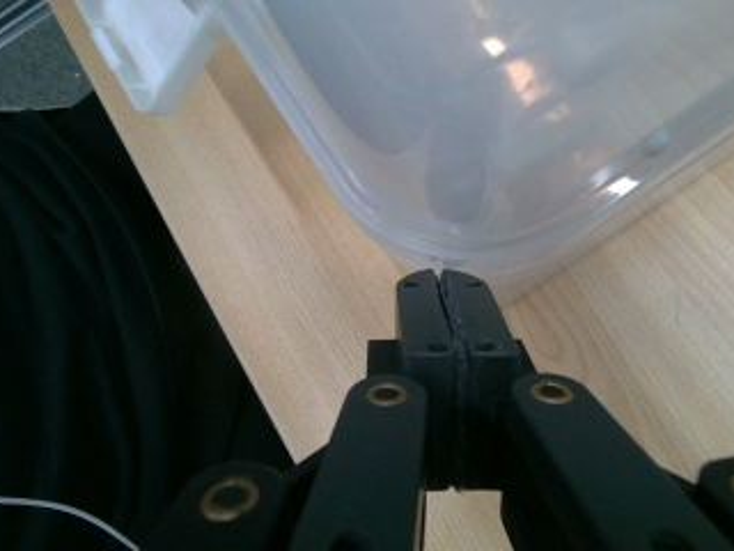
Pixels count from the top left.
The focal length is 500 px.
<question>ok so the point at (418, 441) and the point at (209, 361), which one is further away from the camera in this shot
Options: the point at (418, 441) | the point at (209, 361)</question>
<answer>the point at (209, 361)</answer>
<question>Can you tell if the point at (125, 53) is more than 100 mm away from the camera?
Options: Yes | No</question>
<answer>Yes</answer>
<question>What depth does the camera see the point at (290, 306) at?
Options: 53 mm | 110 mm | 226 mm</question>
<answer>226 mm</answer>
